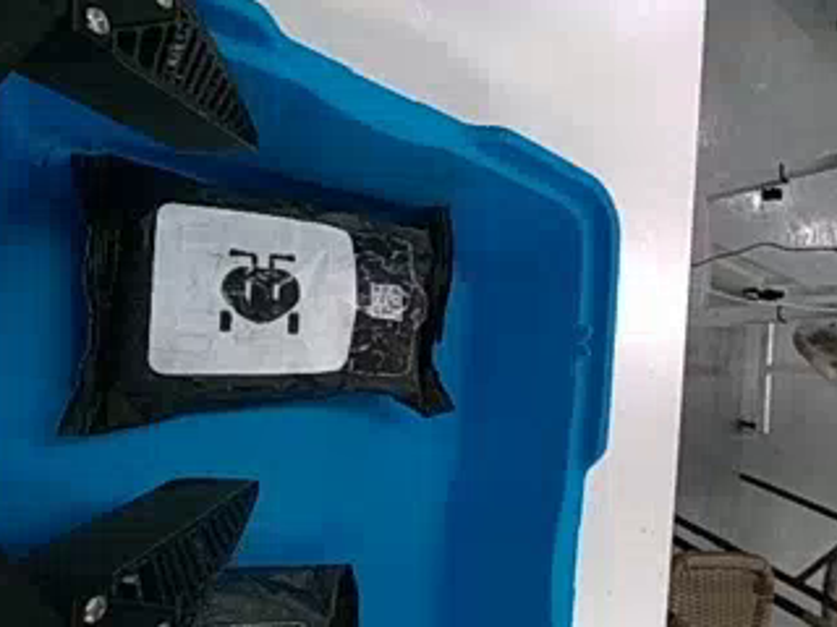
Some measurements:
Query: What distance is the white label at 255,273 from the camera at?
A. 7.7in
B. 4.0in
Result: A. 7.7in
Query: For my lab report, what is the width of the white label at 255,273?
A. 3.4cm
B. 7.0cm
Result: B. 7.0cm
